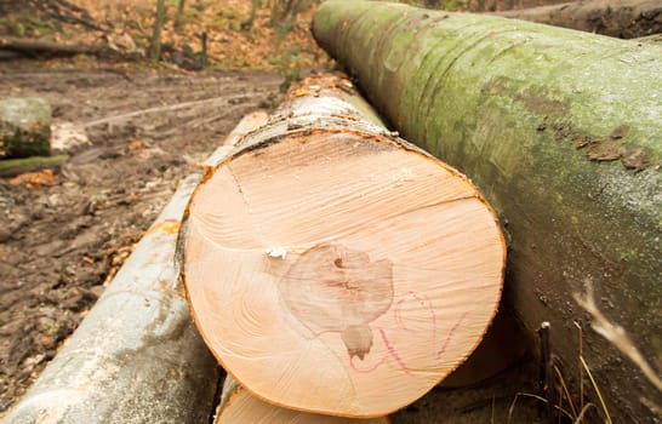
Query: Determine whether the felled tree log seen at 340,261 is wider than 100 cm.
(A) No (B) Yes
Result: A
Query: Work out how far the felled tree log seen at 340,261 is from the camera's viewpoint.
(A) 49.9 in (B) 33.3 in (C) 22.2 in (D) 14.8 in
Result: B
